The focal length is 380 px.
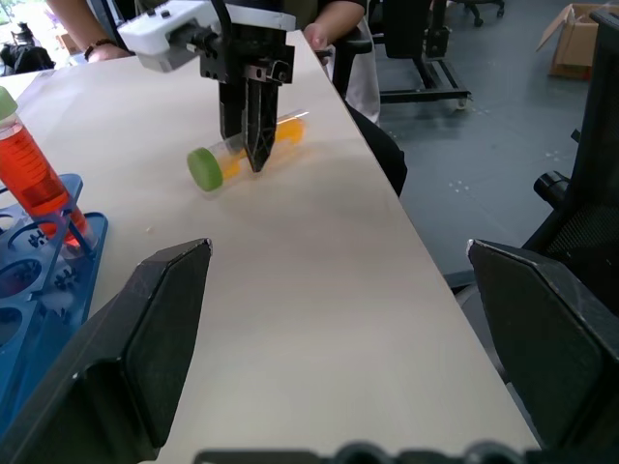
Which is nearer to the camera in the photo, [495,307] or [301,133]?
[495,307]

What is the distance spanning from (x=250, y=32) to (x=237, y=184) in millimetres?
128

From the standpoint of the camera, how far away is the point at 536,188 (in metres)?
0.568

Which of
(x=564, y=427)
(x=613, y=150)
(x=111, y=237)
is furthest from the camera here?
(x=613, y=150)

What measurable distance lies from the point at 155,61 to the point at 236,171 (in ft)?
0.348

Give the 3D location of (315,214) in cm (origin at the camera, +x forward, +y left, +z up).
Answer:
(29.3, -0.5, 1.5)

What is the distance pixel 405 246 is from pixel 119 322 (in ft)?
0.725

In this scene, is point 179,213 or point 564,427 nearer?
point 564,427

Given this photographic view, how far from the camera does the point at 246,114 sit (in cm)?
29.2

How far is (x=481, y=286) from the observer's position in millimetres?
96

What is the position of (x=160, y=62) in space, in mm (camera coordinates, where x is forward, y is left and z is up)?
(241, 95, 110)

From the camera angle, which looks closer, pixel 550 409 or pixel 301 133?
pixel 550 409

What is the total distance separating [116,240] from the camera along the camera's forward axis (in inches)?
11.79

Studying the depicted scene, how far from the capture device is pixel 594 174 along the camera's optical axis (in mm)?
474

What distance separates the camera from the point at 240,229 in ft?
0.952

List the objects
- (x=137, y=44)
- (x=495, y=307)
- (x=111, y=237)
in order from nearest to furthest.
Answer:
(x=495, y=307), (x=137, y=44), (x=111, y=237)

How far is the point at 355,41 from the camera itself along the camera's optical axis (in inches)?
33.82

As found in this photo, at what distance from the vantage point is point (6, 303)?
0.641 feet

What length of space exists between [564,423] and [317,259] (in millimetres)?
200

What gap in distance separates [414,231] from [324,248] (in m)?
0.065

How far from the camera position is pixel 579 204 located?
0.513 m

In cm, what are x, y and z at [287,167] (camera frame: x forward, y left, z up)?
(34.2, 2.0, 6.0)

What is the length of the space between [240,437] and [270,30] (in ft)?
0.774
